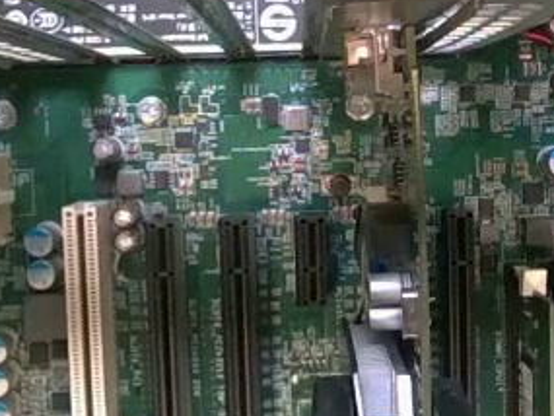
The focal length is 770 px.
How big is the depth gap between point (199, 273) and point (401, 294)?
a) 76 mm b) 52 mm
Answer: a
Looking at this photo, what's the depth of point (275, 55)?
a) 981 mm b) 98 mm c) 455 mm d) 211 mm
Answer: d
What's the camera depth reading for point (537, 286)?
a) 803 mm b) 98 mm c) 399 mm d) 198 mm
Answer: d
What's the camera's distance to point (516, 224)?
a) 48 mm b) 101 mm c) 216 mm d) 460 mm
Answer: c
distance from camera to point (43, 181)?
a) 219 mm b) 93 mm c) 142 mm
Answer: a
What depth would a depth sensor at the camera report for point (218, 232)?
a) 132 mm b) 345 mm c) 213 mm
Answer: c
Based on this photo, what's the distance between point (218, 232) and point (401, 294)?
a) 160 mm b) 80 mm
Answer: b
